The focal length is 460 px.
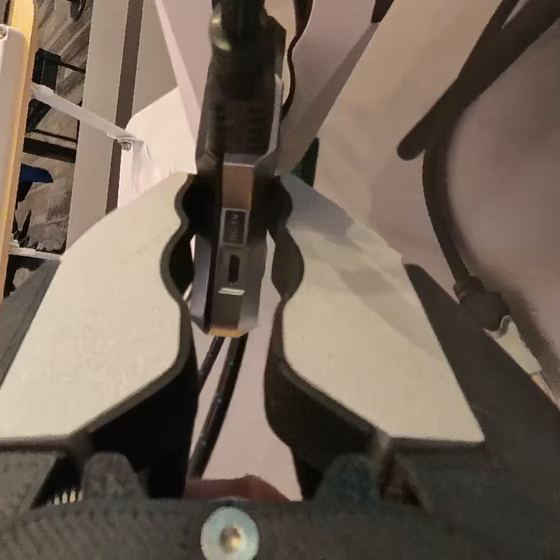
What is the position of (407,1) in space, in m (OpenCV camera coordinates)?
(0.077, -0.172, 0.271)

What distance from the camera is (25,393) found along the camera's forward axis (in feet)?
0.221

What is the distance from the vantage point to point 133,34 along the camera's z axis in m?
0.550

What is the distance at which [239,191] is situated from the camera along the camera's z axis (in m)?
0.110

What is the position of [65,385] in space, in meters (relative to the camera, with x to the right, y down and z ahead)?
(-0.032, 0.015, 0.069)

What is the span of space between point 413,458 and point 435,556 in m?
0.013

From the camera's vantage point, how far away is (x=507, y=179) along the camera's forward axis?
9.12 inches

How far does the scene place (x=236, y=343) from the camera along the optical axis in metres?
0.255

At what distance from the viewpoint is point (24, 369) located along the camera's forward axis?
70mm

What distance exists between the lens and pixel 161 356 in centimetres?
7.4

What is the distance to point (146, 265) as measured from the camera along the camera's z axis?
0.090 m

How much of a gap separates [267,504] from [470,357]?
39mm

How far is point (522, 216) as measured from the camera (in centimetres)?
22.7

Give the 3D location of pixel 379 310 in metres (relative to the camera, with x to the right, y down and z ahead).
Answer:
(0.017, 0.004, 0.085)
